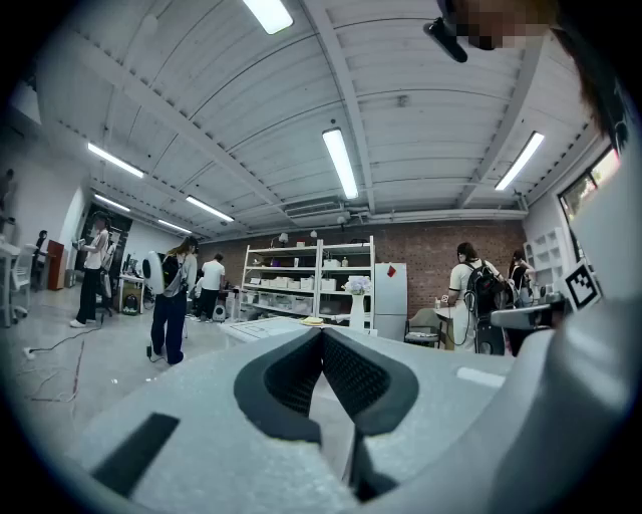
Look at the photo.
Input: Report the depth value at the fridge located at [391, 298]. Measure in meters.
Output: 2.256 meters
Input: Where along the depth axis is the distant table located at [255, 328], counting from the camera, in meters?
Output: 0.785 meters
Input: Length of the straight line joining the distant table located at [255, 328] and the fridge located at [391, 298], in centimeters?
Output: 214.1 centimeters
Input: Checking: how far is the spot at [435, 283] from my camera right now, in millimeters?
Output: 2547 millimeters
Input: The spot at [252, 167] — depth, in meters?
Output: 2.243 meters
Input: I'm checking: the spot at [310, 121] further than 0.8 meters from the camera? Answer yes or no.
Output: yes
